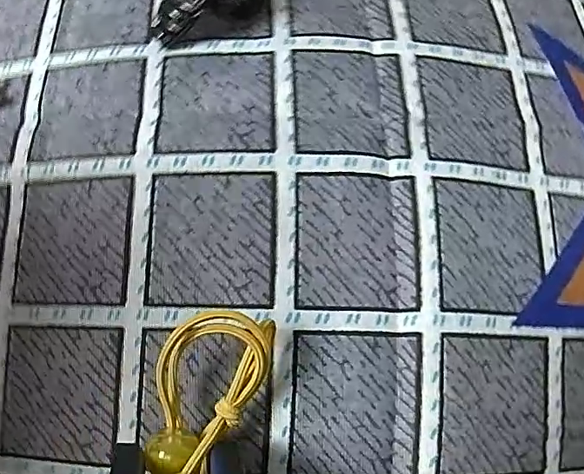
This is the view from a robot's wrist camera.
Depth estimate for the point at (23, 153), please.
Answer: The point at (23, 153) is at a depth of 0.149 metres.
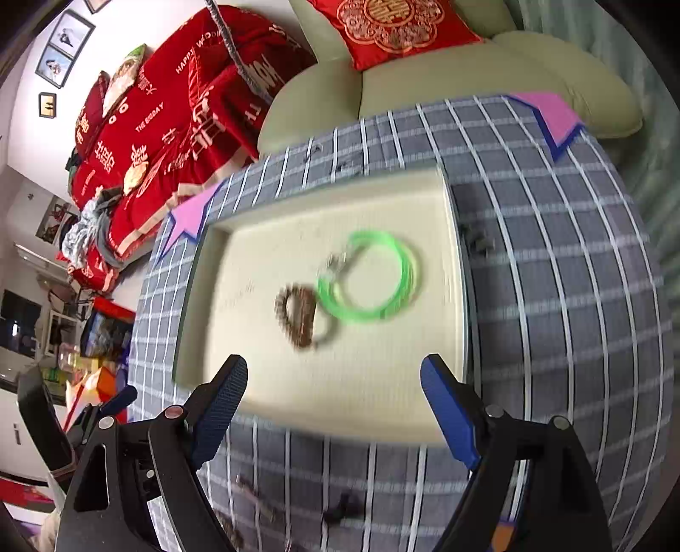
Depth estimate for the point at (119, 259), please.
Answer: The point at (119, 259) is at a depth of 1.303 metres.
